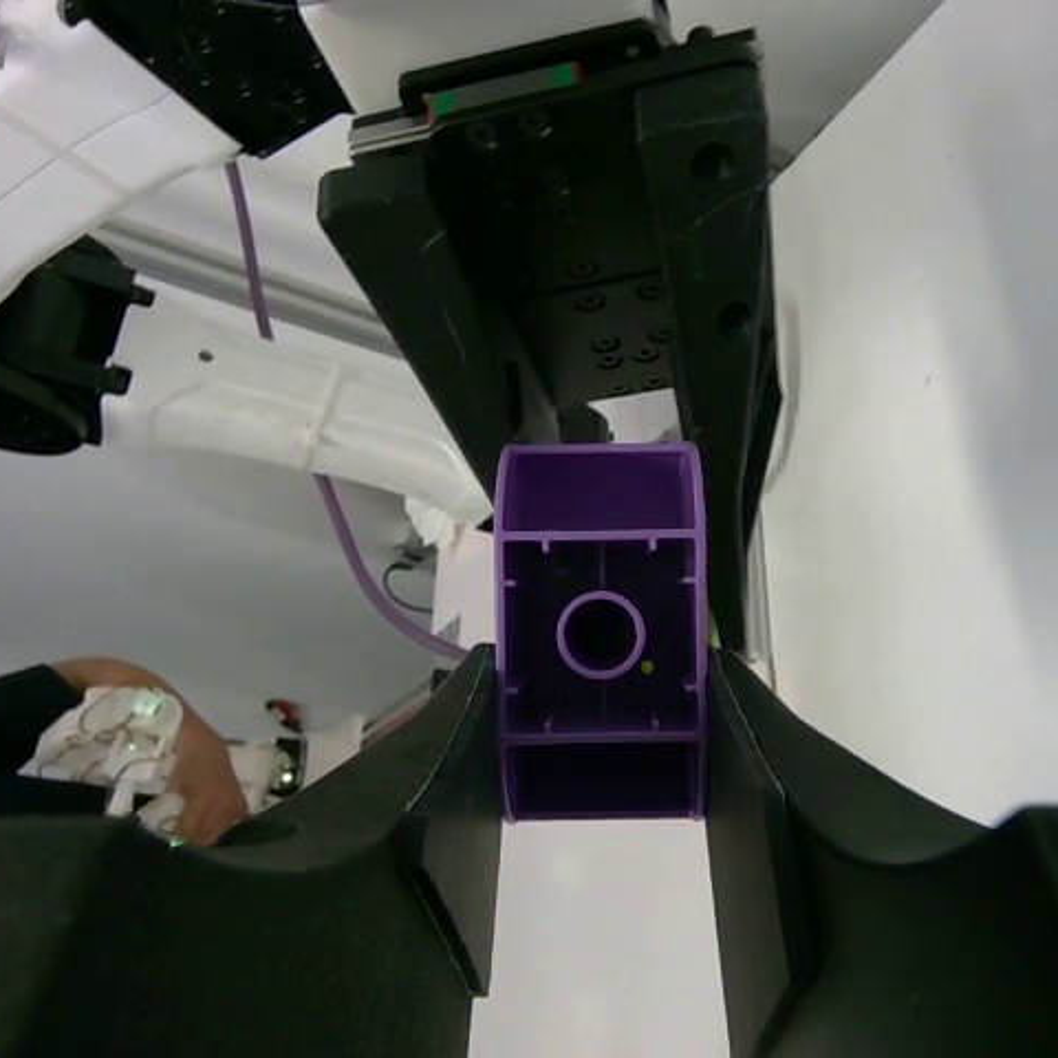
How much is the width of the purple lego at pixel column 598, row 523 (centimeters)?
3.1 cm

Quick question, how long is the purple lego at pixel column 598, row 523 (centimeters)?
5.8 cm

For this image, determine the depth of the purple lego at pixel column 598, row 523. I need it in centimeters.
13.6 cm

